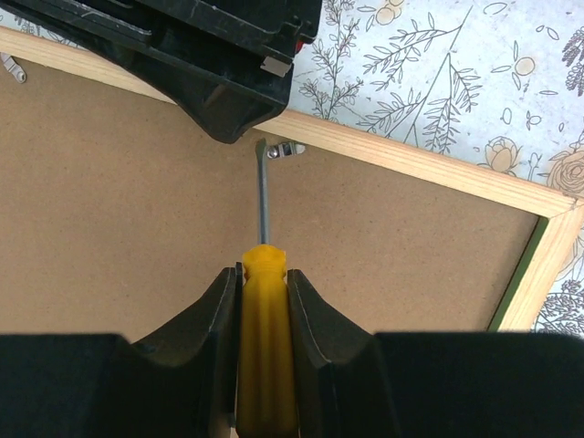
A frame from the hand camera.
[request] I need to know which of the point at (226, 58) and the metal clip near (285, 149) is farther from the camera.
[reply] the metal clip near (285, 149)
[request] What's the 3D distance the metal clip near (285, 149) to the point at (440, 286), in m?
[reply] 0.117 meters
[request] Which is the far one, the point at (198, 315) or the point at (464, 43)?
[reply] the point at (464, 43)
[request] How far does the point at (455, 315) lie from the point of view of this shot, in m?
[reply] 0.227 meters
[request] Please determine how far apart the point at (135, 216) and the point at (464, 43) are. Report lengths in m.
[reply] 0.213 meters
